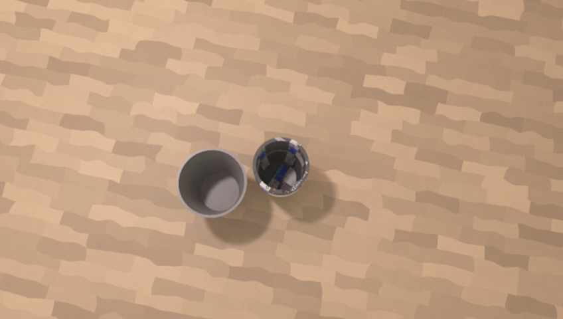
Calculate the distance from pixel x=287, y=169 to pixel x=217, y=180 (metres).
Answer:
0.101 metres.
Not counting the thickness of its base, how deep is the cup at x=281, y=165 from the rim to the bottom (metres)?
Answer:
0.095 metres.
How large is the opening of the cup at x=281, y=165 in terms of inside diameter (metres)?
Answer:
0.061 metres.
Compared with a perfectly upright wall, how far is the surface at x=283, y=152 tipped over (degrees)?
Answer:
5°.
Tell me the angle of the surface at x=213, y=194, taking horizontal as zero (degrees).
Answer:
0°.
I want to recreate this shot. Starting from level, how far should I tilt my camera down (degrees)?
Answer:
79°.
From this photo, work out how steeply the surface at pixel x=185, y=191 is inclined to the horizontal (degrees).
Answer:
82°.
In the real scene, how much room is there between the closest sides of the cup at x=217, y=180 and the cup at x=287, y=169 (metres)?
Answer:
0.009 metres.
